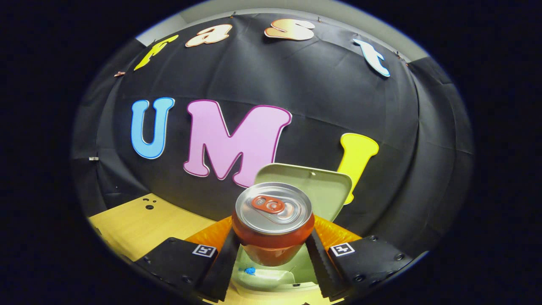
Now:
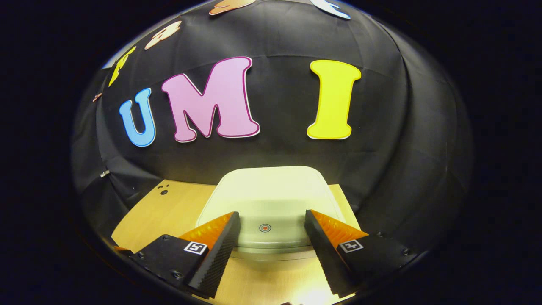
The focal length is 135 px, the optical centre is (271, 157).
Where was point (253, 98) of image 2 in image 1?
[280, 159]
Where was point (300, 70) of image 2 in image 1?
[330, 139]
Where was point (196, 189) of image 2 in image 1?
[186, 216]
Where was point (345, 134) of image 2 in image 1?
[347, 201]
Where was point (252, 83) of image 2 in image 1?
[284, 142]
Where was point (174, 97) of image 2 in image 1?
[198, 124]
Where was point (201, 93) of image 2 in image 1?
[230, 134]
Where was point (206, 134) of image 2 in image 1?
[221, 176]
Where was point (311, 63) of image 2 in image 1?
[342, 136]
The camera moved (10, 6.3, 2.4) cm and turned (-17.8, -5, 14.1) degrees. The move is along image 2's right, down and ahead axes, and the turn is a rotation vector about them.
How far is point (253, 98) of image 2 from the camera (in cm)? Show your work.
Same point in image 1: (280, 159)
Lens distortion: too large to triangulate
Estimated depth ≈ 36.8 cm
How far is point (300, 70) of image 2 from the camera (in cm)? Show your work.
Same point in image 1: (330, 139)
Lens distortion: too large to triangulate
Estimated depth ≈ 30.4 cm
